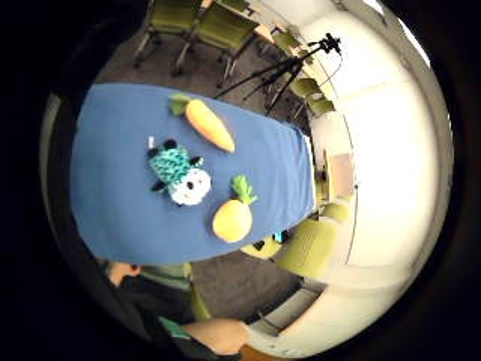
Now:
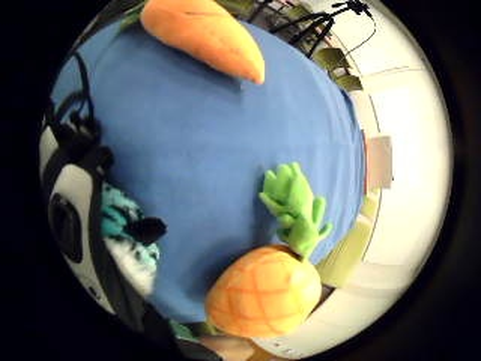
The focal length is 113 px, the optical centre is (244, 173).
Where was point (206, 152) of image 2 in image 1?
[212, 181]
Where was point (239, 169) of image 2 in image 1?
[221, 186]
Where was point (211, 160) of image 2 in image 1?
[213, 183]
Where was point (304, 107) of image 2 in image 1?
[249, 160]
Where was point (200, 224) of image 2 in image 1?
[210, 201]
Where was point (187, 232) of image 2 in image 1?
[206, 204]
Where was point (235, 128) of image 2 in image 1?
[220, 174]
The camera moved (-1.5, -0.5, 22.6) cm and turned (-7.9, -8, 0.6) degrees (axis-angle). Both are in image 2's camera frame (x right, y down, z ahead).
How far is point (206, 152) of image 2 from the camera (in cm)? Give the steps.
Same point in image 1: (212, 181)
Lens distortion: small
Without the rotation = (212, 181) rotated by (7.9, 8, -0.6) degrees = (229, 166)
Shift in x = 229 - 206 = 23 px
Pixels from centre = 229 - 244 = -15 px
Depth = (focal length * move right - pixels from centre * move ahead) / shift = (113 * (-1.5) - (-15) * 22.6) / 23 = (-169.5 - (-339)) / 23 = 169.5 / 23 = 7.4 cm
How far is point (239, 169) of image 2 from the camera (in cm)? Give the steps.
Same point in image 1: (221, 186)
Lens distortion: small
Without the rotation = (221, 186) rotated by (7.9, 8, -0.6) degrees = (237, 170)
Shift in x = 237 - 239 = -2 px, too small to triangulate
Depth ≈ 8.9 cm
